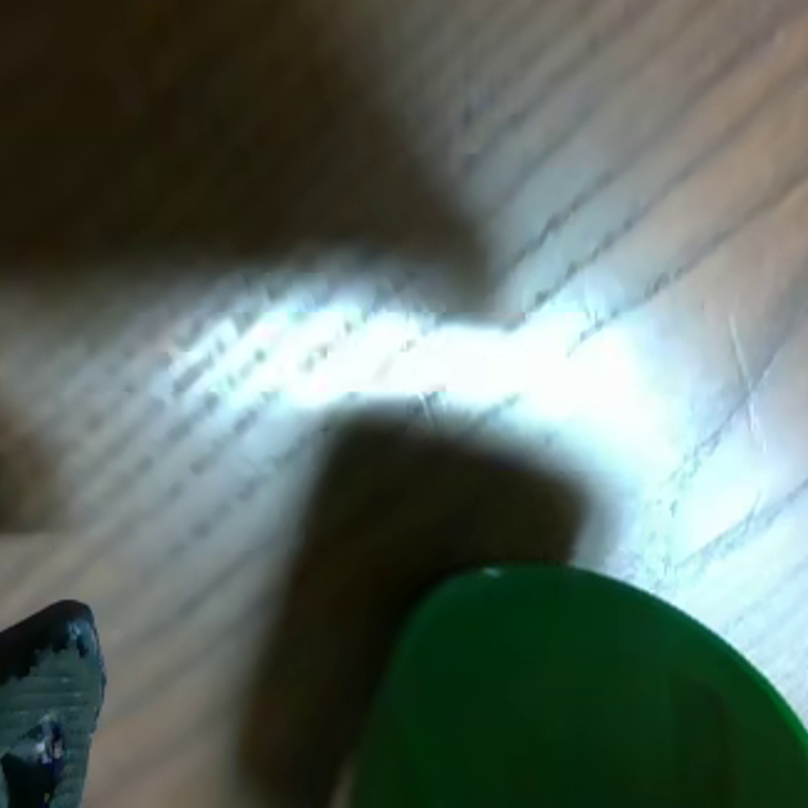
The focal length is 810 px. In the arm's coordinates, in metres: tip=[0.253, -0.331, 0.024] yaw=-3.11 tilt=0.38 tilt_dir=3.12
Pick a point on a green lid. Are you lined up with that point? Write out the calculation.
Green lid: pixel (591, 707)
Going straight down, the gripper lands at: (370, 498)
Gap right in the picture ≈ 0.019 m
Gap up in the picture ≈ -0.015 m
Picture right, in the arm's axes = (cos(yaw), sin(yaw)) = (cos(-3.11), sin(-3.11)) = (-1.000, -0.032)
Picture up, in the arm's axes = (-sin(yaw), cos(yaw)) = (0.032, -1.000)
Move = gap right * picture right + gap up * picture up = 0.019 * (-1.000, -0.032) + (-0.015) * (0.032, -1.000) = (-0.019, 0.014) m
Target = tip + move = (0.253, -0.331) + (-0.019, 0.014) = (0.234, -0.317) m
Length of the move = sqrt((-0.019)^2 + 0.014^2) = 0.024 m
Lined up (within 0.02 m)? 0.024 >= 0.02, so no
